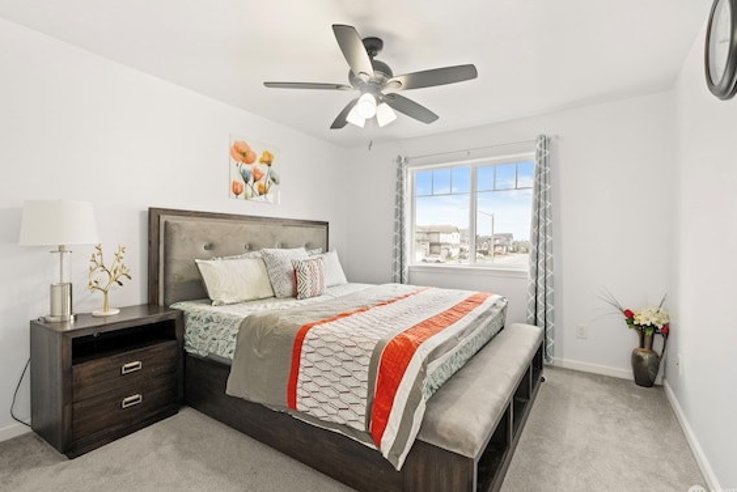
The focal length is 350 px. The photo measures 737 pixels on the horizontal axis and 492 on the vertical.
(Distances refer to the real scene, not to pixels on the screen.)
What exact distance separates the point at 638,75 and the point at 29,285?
4.49 metres

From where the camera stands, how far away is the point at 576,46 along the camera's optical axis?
7.51 feet

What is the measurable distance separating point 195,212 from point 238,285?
816 mm

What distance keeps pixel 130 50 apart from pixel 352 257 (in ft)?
10.6

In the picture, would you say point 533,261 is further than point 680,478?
Yes

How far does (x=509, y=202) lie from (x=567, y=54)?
5.45ft

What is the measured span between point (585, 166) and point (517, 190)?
25.7 inches

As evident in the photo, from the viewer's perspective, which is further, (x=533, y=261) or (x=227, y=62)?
(x=533, y=261)

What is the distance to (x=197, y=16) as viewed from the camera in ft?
6.54

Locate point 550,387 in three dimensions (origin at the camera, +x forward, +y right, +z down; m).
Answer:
(2.95, 1.50, 1.17)

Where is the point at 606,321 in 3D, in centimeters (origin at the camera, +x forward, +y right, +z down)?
(325, 218, 68)

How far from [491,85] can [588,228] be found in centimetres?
163

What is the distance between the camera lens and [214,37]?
2210mm

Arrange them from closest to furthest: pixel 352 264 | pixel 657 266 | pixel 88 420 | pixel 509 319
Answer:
pixel 88 420, pixel 657 266, pixel 509 319, pixel 352 264

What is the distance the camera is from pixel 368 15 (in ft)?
6.41

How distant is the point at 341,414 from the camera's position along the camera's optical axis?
1667 millimetres

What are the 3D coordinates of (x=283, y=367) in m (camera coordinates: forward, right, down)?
(1.90, -0.46, 0.65)

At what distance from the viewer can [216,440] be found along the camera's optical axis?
214 centimetres

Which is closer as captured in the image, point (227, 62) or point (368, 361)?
point (368, 361)

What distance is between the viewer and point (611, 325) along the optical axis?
10.6 feet

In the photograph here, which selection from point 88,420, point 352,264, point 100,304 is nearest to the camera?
point 88,420

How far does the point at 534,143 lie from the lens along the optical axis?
3.55 meters

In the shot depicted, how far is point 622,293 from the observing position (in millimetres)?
3195
